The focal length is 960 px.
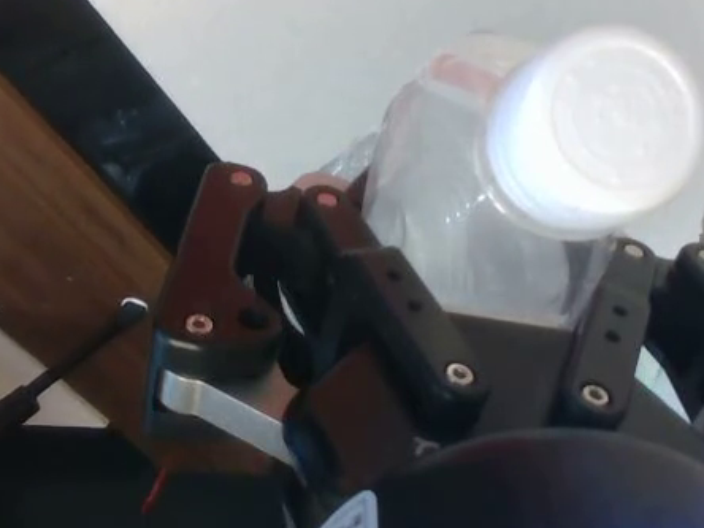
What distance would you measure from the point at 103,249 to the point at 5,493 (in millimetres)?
678

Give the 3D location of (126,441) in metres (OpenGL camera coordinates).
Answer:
(-0.358, -0.281, -1.511)

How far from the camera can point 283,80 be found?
69.5 centimetres

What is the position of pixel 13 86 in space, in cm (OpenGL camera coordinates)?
(-30.6, 16.0, -87.8)

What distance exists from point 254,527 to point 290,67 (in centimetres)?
85.5

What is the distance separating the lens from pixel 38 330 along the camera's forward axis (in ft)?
4.093

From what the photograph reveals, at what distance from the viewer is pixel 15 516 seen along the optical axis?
4.871ft

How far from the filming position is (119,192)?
0.959 meters

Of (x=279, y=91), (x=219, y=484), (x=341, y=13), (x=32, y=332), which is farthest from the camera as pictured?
(x=219, y=484)

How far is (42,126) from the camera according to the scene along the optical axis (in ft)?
2.958

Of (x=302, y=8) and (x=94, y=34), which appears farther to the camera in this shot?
(x=94, y=34)

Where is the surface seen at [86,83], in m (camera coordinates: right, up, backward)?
(-0.236, 0.160, -0.863)

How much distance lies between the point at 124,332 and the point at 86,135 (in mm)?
325

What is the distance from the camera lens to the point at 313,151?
74.4 cm

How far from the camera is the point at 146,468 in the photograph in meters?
1.473

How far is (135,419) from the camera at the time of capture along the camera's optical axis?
4.502 ft

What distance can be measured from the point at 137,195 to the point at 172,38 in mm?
289

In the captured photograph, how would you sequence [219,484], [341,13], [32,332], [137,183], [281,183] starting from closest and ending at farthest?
[341,13] → [281,183] → [137,183] → [32,332] → [219,484]

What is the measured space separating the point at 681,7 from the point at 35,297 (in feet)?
2.825

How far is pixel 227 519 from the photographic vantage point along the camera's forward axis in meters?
1.381

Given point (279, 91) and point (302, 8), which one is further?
point (279, 91)

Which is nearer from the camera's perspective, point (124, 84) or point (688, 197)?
point (688, 197)

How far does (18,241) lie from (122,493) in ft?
1.747
